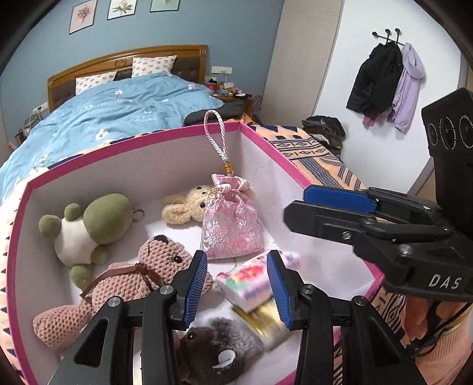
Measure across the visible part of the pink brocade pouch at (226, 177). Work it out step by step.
Actual size ~ 15.1 cm
Opposite edges: (221, 118), (233, 257)
Size in pixels = sqrt((233 - 221)**2 + (257 - 118)**2) = 140 px
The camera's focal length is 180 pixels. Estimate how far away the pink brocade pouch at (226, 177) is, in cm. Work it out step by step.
Depth = focal length * actual size / size in pixels = 180 * 15.1 / 140 = 19.4 cm
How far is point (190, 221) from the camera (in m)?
0.233
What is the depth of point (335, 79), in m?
1.154
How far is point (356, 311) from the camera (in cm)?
5.8
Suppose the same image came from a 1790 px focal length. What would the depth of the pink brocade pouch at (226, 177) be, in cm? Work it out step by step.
Depth = focal length * actual size / size in pixels = 1790 * 15.1 / 140 = 193.1 cm
